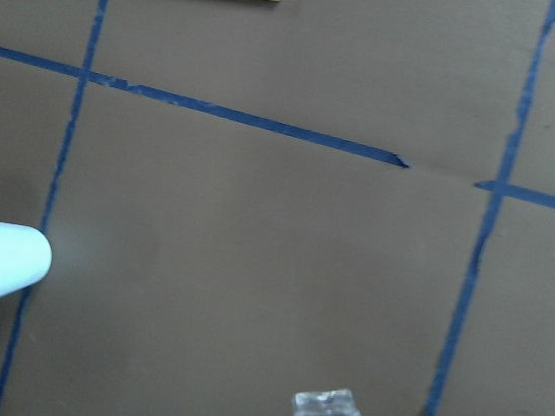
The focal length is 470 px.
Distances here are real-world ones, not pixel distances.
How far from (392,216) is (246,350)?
0.582ft

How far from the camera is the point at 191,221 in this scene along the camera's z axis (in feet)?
1.436

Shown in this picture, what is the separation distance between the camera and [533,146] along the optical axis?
0.378 m

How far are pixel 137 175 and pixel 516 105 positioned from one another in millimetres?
340

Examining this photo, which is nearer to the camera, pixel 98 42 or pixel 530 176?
pixel 530 176

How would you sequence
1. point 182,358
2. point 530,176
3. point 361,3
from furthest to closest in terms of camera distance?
point 182,358, point 361,3, point 530,176

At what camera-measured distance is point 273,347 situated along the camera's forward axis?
42.0 centimetres

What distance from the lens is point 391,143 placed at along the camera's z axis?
40.1cm

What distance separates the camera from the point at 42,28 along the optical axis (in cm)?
47.3

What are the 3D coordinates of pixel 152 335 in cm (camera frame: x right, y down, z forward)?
(-11.7, 12.0, 44.4)

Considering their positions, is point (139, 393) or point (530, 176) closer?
point (530, 176)

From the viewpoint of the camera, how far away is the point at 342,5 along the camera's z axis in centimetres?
41.1

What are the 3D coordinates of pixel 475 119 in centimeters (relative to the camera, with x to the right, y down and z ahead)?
(16.4, -7.4, 38.7)

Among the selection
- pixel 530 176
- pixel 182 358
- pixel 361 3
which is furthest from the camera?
pixel 182 358

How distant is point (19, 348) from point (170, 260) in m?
0.185

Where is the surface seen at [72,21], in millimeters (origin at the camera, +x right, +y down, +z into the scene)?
(-202, -184, 466)

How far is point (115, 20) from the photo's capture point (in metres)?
0.457

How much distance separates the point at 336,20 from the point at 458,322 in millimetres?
279

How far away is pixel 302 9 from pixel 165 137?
0.171 m

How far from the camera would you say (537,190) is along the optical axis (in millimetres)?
377

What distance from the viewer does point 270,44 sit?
42.4 centimetres

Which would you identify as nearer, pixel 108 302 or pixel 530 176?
pixel 530 176

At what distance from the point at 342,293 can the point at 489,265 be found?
124 millimetres
